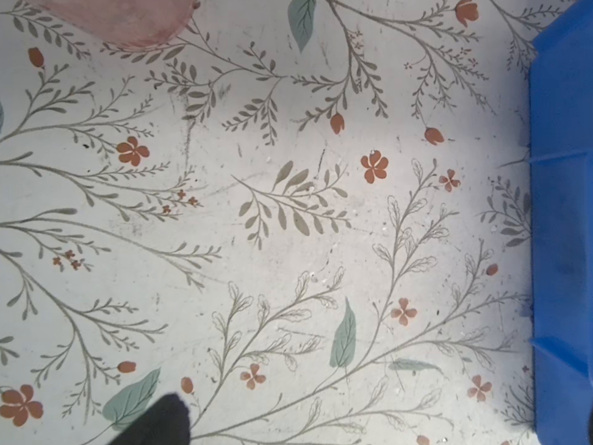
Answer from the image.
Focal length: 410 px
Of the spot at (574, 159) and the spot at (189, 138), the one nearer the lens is the spot at (574, 159).
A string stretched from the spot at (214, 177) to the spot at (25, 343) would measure 12 cm.
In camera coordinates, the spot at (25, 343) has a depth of 24 cm.
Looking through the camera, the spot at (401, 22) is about 23 cm away.
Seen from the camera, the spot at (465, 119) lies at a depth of 23 cm.
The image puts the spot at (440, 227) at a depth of 23 cm.
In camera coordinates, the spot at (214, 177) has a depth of 23 cm.
